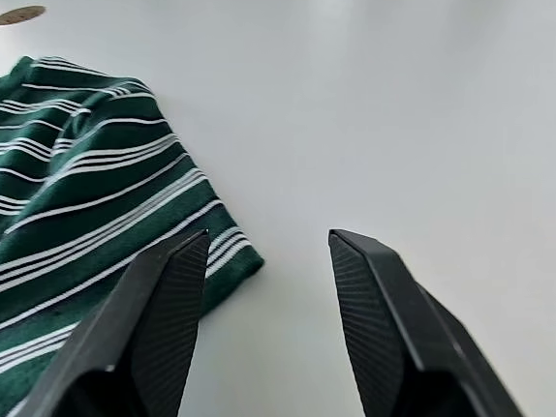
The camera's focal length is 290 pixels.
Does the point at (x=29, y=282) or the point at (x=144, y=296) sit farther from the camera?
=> Between the point at (x=29, y=282) and the point at (x=144, y=296), the greater distance from the camera belongs to the point at (x=29, y=282).
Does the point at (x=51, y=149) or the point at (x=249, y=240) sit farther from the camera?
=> Between the point at (x=51, y=149) and the point at (x=249, y=240), the greater distance from the camera belongs to the point at (x=51, y=149).
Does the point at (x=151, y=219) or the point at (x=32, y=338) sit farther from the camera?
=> Between the point at (x=151, y=219) and the point at (x=32, y=338), the greater distance from the camera belongs to the point at (x=151, y=219).
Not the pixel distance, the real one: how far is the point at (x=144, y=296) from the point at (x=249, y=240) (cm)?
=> distance from the point at (x=144, y=296) to the point at (x=249, y=240) is roughly 6.7 centimetres
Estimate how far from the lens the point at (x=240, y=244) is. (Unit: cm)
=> Along the camera's viewing axis, the point at (x=240, y=244) is 12.0 centimetres out.
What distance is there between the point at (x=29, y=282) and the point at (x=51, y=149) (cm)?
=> A string stretched from the point at (x=29, y=282) to the point at (x=51, y=149) would measure 8.0 centimetres.
